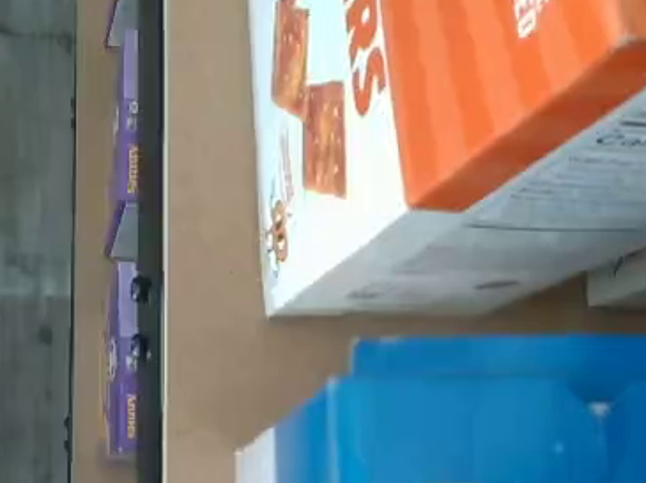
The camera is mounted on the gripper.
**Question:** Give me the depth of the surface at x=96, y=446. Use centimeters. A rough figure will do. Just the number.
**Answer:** 92

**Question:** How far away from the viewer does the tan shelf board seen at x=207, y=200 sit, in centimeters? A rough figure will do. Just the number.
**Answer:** 33

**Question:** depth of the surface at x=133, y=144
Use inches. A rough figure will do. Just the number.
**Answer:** 31

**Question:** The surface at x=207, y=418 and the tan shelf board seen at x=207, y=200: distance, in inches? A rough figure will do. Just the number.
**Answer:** 3

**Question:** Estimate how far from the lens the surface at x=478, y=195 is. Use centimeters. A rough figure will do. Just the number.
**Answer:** 20

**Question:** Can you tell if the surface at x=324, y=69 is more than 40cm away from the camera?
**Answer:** Nope

